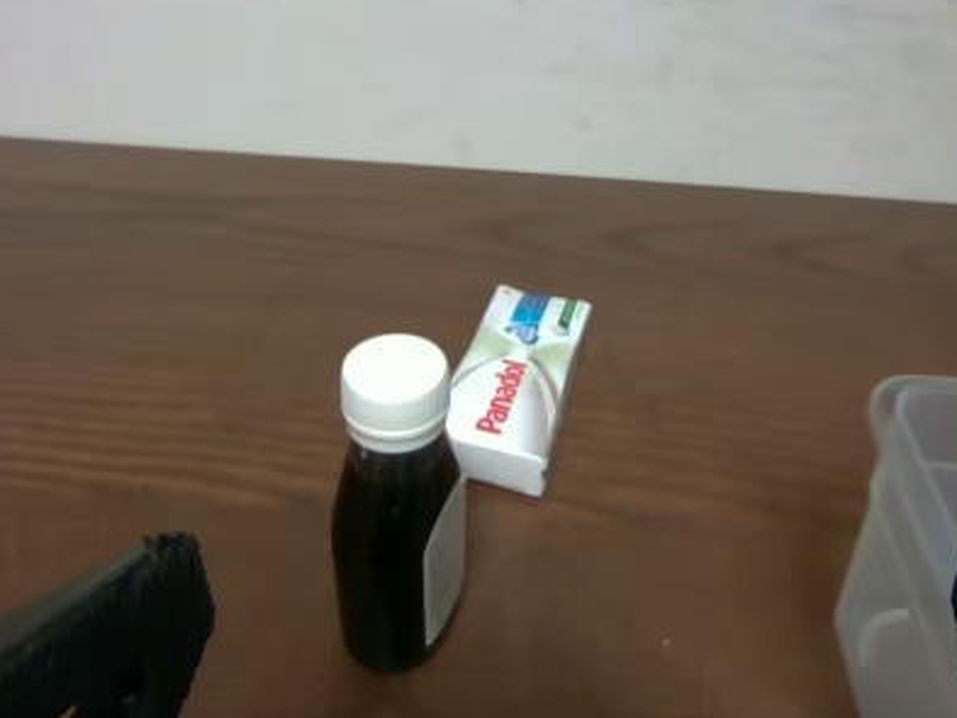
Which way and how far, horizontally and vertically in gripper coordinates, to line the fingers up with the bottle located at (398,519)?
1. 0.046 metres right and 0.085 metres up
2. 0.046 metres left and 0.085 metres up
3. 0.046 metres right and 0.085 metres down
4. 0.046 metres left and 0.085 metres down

4. 0.046 metres left and 0.085 metres down

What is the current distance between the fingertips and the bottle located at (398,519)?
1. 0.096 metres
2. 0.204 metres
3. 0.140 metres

3. 0.140 metres

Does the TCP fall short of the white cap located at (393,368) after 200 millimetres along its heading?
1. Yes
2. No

2. No

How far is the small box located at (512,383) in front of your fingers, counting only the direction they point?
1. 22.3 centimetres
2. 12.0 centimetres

1. 22.3 centimetres

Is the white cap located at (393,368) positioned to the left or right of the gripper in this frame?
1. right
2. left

2. left

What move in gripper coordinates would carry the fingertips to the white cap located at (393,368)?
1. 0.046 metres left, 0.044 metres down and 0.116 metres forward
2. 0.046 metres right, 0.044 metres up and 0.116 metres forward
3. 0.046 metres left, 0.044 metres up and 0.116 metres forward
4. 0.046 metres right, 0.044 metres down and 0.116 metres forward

1. 0.046 metres left, 0.044 metres down and 0.116 metres forward

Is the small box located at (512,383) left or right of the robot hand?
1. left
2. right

1. left

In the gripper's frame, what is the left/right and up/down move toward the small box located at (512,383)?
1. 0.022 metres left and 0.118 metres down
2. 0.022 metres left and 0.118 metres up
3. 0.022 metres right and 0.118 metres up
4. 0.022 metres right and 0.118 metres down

1. 0.022 metres left and 0.118 metres down

